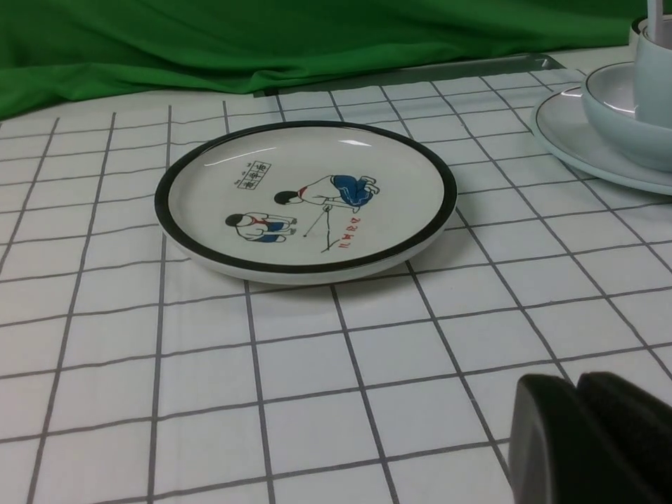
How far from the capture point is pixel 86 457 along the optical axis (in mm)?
267

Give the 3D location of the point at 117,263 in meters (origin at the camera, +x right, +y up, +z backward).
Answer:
(-0.131, -0.007, -0.378)

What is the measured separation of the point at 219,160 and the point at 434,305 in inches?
7.84

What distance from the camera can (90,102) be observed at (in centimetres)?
57.1

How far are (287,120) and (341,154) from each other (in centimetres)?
9.0

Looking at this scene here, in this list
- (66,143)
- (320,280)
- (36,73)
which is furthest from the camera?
(36,73)

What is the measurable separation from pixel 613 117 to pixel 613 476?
37.6 cm

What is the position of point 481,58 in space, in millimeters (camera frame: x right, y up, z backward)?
(145, 193, -641)

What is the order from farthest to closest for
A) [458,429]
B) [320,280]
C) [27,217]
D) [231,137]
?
[231,137], [27,217], [320,280], [458,429]

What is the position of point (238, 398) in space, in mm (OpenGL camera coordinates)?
(-45, -68, -292)

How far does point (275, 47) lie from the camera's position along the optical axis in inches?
23.58

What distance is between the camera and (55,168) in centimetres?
47.3

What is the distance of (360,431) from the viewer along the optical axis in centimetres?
27.6

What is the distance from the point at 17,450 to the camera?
0.886ft

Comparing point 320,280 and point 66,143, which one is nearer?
point 320,280

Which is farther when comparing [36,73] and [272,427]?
[36,73]

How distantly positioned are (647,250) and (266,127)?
0.271 metres

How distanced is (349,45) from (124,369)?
0.412m

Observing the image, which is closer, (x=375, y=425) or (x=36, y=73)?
(x=375, y=425)

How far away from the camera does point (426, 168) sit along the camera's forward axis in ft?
1.402

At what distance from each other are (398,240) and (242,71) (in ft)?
0.981

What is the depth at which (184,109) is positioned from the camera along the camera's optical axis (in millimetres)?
557

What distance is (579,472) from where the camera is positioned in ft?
0.294
